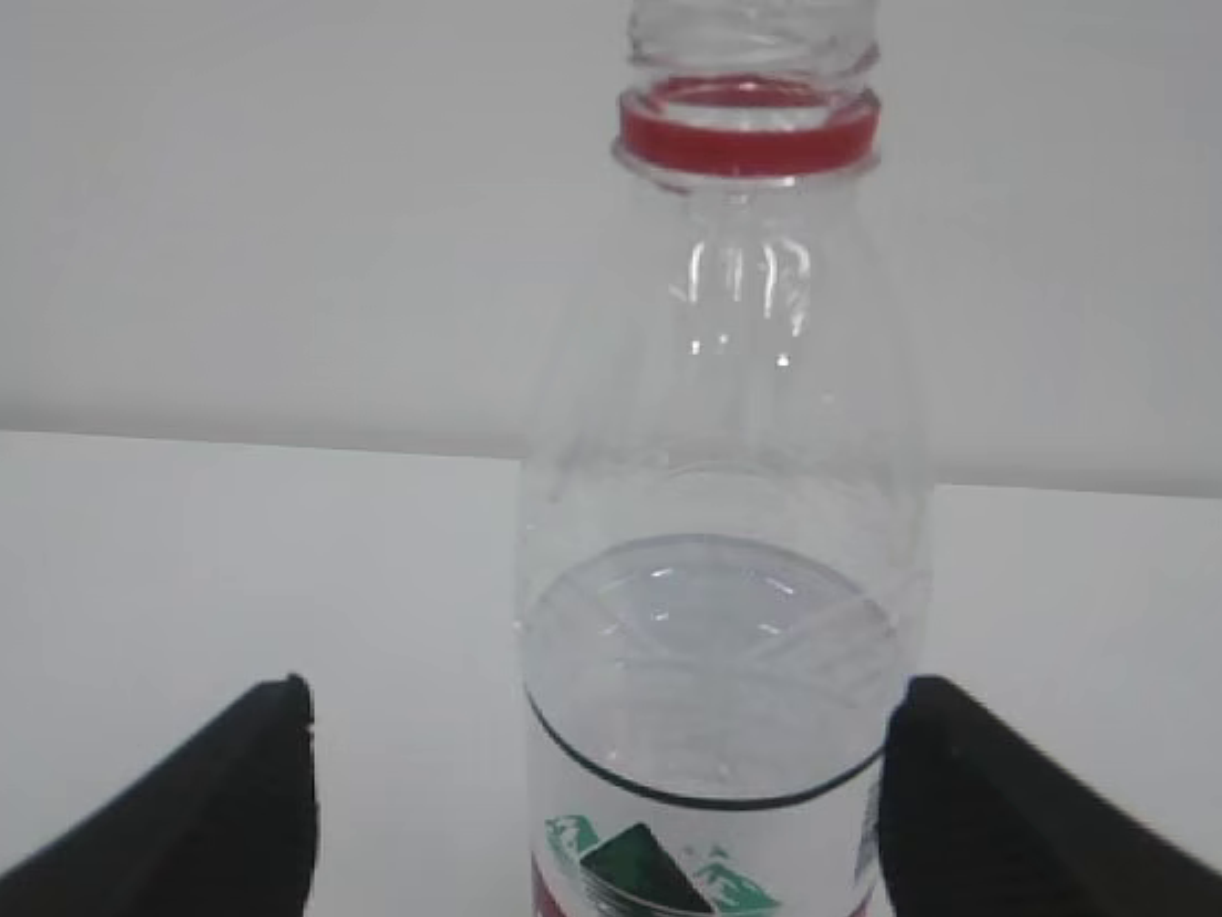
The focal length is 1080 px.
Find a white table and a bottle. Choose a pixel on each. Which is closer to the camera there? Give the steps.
White table: at (153, 577), depth ≈ 39.0 cm
Bottle: at (720, 665), depth ≈ 14.7 cm
Comparison: 14.7 < 39.0
Closer to the camera: bottle
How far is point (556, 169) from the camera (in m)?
0.400
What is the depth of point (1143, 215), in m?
0.386
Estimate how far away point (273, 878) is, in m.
0.102
